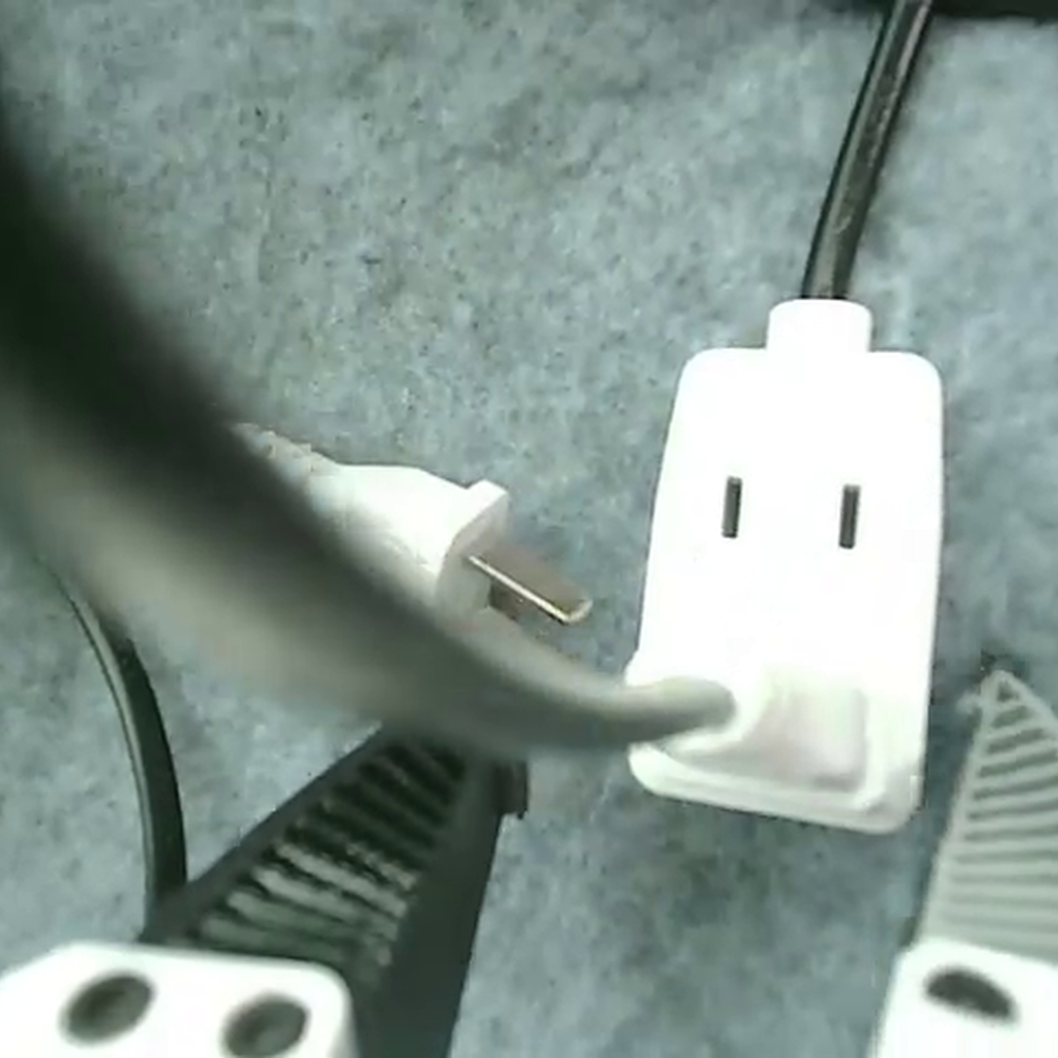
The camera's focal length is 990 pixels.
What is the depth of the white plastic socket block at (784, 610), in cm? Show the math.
True size ≈ 5.5 cm
Edges: (768, 811), (809, 304)
Size in pixels = √((809 - 768)² + (811 - 304)²) = 509 px
Depth = focal length × true size / size in pixels = 990 × 5.5 / 509 = 10.7 cm
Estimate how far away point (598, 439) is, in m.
0.12
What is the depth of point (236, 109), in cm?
13.6
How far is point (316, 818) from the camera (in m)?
0.10
